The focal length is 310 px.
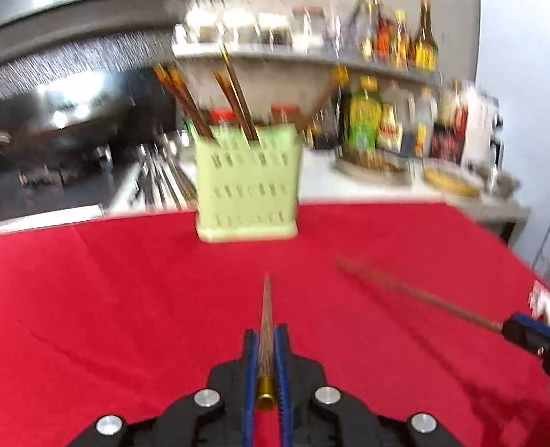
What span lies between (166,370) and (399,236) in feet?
1.250

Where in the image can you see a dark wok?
(61, 126)

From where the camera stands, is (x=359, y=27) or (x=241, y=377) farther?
(x=359, y=27)

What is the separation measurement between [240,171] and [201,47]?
45.7cm

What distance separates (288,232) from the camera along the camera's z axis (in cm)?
43.2

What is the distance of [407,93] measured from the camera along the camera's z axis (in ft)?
2.810

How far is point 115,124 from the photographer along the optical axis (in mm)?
573

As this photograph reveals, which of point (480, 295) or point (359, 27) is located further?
point (359, 27)

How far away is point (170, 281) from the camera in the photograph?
326 mm

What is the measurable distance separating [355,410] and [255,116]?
2.932ft

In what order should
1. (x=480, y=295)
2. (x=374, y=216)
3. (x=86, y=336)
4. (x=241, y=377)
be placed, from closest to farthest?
(x=241, y=377) → (x=86, y=336) → (x=480, y=295) → (x=374, y=216)

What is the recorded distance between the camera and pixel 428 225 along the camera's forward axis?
1.642 ft

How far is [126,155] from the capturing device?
755 millimetres

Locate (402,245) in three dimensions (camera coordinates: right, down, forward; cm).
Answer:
(19.0, 2.8, 43.3)

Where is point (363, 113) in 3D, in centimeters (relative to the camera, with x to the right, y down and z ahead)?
(27.1, -34.3, 88.4)

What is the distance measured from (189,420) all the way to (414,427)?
57 millimetres

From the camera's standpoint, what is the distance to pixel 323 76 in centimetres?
86.4

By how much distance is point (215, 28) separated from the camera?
0.659 meters
